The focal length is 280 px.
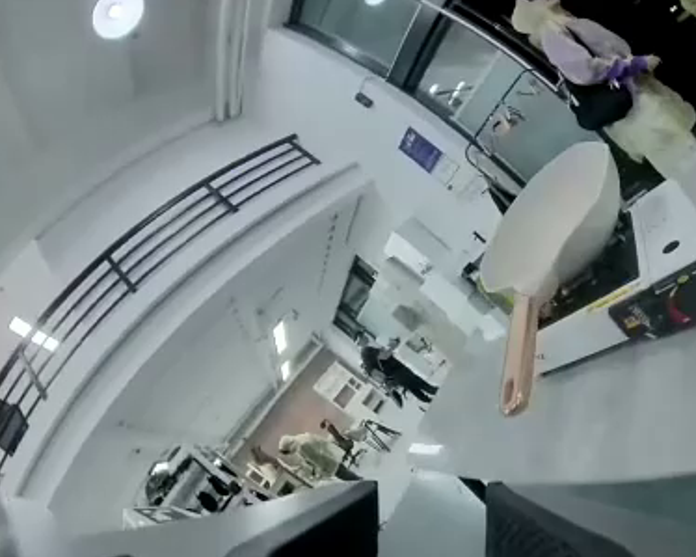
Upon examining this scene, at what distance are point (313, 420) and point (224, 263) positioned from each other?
3215mm

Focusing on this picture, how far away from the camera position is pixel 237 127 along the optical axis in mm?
4065

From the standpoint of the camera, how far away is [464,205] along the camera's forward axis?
2937mm

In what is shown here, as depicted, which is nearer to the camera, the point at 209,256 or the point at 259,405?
the point at 209,256

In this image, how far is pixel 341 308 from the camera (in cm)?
528.7

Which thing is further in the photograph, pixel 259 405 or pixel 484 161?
pixel 259 405

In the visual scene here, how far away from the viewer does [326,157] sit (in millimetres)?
3925

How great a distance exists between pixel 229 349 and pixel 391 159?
3.250 meters

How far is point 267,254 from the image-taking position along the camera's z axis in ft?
10.144

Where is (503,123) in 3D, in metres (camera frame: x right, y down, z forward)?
(1.317, -1.511, 2.288)

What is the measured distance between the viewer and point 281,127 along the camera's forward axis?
162.19 inches

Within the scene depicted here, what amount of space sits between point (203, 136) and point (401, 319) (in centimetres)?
383.4

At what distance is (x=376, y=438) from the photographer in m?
4.258

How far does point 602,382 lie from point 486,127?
2864 millimetres

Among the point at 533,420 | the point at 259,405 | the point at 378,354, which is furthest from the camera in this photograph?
the point at 259,405

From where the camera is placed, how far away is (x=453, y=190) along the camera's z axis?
2.942m

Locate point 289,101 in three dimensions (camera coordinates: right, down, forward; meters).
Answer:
(-0.859, -2.360, 3.746)

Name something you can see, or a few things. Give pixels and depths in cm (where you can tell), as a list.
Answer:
- pan (555, 222)
- stove (655, 295): 18.6 cm
